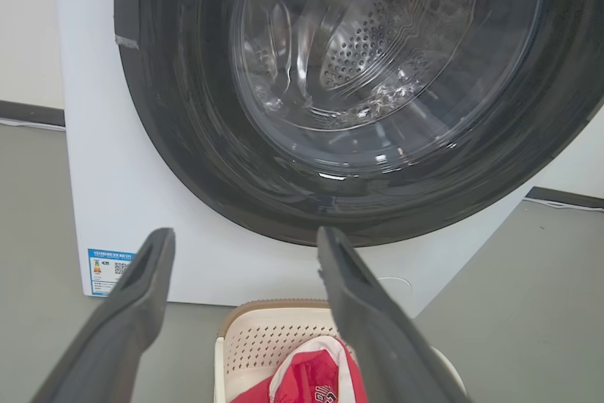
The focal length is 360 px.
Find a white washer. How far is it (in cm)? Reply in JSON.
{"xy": [238, 267], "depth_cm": 54.7}
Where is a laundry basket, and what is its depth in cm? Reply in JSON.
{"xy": [267, 327], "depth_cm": 51.3}
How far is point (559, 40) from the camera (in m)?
0.347
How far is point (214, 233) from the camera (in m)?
0.499
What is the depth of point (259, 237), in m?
0.509
